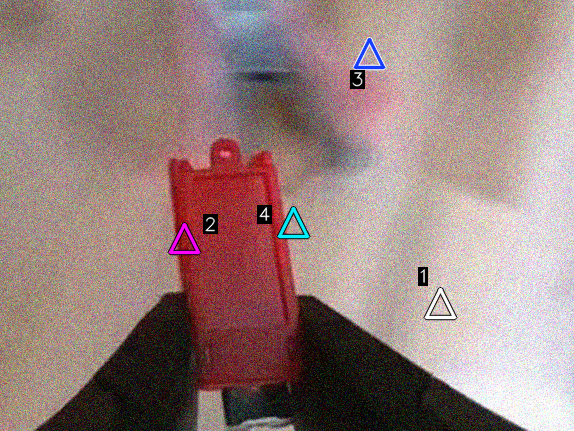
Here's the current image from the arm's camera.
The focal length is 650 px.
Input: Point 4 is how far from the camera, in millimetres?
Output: 165
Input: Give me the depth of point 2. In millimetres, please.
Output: 98
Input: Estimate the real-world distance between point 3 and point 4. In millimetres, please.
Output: 51
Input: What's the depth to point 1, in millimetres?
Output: 190
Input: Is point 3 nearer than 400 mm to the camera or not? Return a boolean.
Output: True
